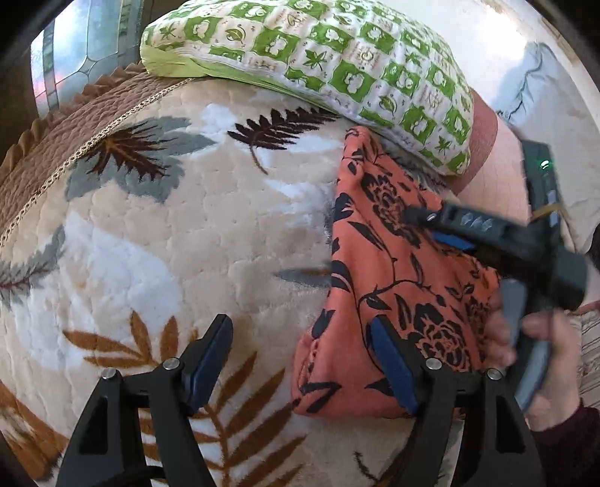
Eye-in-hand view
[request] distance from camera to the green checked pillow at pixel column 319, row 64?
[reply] 18.3 centimetres.
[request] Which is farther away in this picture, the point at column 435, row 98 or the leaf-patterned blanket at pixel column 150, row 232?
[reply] The point at column 435, row 98 is further.
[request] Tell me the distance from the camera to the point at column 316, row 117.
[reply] Maybe 24.8 centimetres.
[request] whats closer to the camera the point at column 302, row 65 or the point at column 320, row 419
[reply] The point at column 320, row 419 is nearer.
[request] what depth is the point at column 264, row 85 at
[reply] Close to 22.2 centimetres.
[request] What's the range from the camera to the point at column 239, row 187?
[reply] Approximately 17.1 centimetres.
